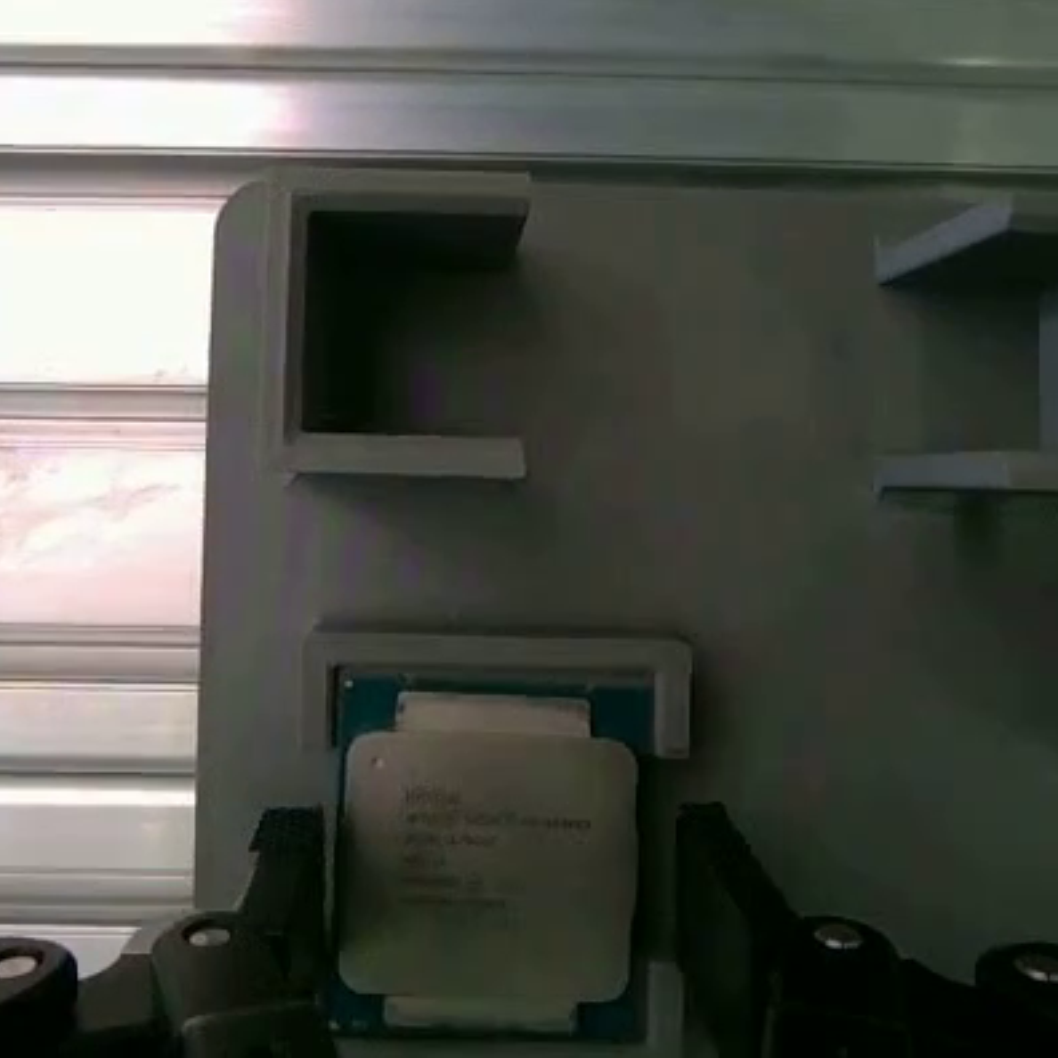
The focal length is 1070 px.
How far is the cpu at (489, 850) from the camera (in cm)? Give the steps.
True size ~ 4.4 cm
Opposite edges: (337, 848), (636, 853)
Size in pixels = sqrt((636 - 337)**2 + (853 - 848)**2) = 299 px
Depth = focal length * true size / size in pixels = 1070 * 4.4 / 299 = 15.7 cm
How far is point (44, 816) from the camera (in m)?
0.174
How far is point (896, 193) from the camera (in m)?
0.181
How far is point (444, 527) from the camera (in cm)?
16.9
